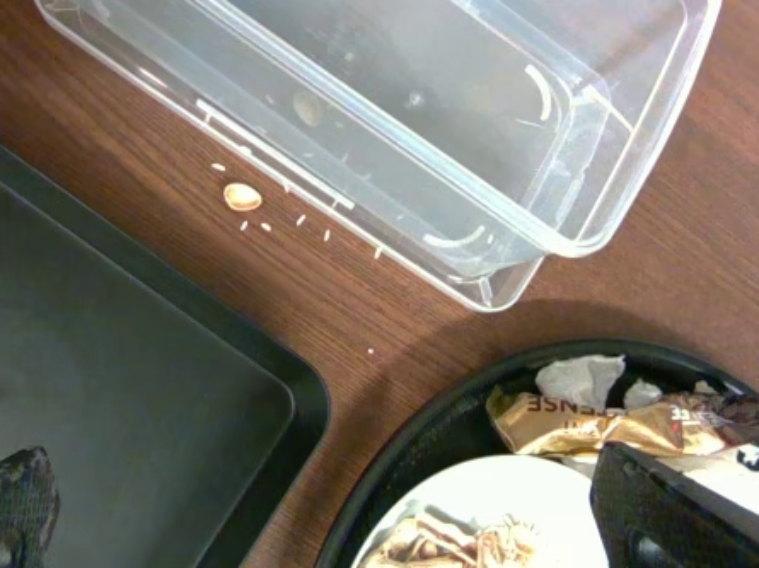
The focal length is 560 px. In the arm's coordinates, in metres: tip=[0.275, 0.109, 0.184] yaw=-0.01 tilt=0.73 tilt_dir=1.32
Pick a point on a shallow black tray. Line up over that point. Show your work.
Shallow black tray: at (447, 437)
Where the gripper would land: (246, 437)
Offset right in the picture ≈ 0.109 m
Offset up in the picture ≈ -0.001 m
Picture right, in the arm's axes = (cos(yaw), sin(yaw)) = (cos(-0.01), sin(-0.01)) = (1.000, -0.010)
Picture up, in the arm's axes = (-sin(yaw), cos(yaw)) = (0.010, 1.000)
Move = offset right × picture right + offset up × picture up = 0.109 × (1.000, -0.010) + (-0.001) × (0.010, 1.000) = (0.109, -0.002) m
Target = tip + move = (0.275, 0.109) + (0.109, -0.002) = (0.384, 0.107) m
Length of the move = √(0.109² + (-0.002)²) = 0.109 m
Lined up already (within 0.02 m)? 0.109 ≥ 0.02, so no
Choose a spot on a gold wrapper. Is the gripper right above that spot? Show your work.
Gold wrapper: at (696, 423)
Where the gripper would land: (246, 437)
Offset right in the picture ≈ 0.227 m
Offset up in the picture ≈ 0.007 m
Picture right, in the arm's axes = (cos(yaw), sin(yaw)) = (cos(-0.01), sin(-0.01)) = (1.000, -0.010)
Picture up, in the arm's axes = (-sin(yaw), cos(yaw)) = (0.010, 1.000)
Move = offset right × picture right + offset up × picture up = 0.227 × (1.000, -0.010) + 0.007 × (0.010, 1.000) = (0.227, 0.005) m
Target = tip + move = (0.275, 0.109) + (0.227, 0.005) = (0.502, 0.114) m
Length of the move = √(0.227² + 0.005²) = 0.227 m
Lined up (within 0.02 m)? 0.227 ≥ 0.02, so no
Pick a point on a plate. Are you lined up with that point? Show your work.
Plate: at (526, 488)
Where the gripper would land: (246, 437)
Offset right in the picture ≈ 0.143 m
Offset up in the picture ≈ -0.026 m
Picture right, in the arm's axes = (cos(yaw), sin(yaw)) = (cos(-0.01), sin(-0.01)) = (1.000, -0.010)
Picture up, in the arm's axes = (-sin(yaw), cos(yaw)) = (0.010, 1.000)
Move = offset right × picture right + offset up × picture up = 0.143 × (1.000, -0.010) + (-0.026) × (0.010, 1.000) = (0.143, -0.027) m
Target = tip + move = (0.275, 0.109) + (0.143, -0.027) = (0.418, 0.082) m
Length of the move = √(0.143² + (-0.027)²) = 0.146 m
Lined up (within 0.02 m)? 0.146 ≥ 0.02, so no
